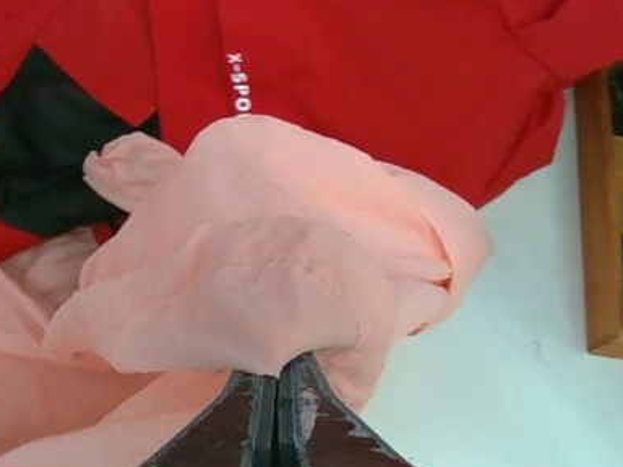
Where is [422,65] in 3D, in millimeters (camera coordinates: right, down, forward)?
(69, -106, 449)

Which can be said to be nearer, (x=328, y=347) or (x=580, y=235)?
(x=328, y=347)

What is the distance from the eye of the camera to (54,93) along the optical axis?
45.9 cm

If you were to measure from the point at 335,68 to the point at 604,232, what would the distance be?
0.26 metres

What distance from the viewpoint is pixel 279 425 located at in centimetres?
9.6

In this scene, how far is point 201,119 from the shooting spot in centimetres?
45.9

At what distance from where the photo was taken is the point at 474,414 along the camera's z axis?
0.51 metres

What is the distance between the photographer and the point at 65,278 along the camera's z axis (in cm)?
49.2

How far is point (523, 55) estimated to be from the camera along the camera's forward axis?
0.46 meters

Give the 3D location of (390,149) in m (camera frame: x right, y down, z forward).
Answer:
(0.049, -0.053, 0.450)

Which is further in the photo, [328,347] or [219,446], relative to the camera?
[328,347]

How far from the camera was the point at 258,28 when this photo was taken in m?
0.44

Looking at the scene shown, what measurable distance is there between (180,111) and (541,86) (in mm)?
235

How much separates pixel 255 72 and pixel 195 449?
0.39m

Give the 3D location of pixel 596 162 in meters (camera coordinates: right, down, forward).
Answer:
(0.234, -0.058, 0.588)

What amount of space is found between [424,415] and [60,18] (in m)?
0.37

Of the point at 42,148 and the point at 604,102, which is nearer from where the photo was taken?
the point at 42,148

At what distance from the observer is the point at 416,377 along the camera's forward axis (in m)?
0.52

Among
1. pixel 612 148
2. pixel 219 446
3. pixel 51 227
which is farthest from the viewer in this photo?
pixel 612 148

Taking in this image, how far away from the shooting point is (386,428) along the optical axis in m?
0.50

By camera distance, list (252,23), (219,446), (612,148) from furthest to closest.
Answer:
1. (612,148)
2. (252,23)
3. (219,446)

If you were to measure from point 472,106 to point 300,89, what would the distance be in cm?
11.0

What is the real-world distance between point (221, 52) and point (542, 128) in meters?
0.23
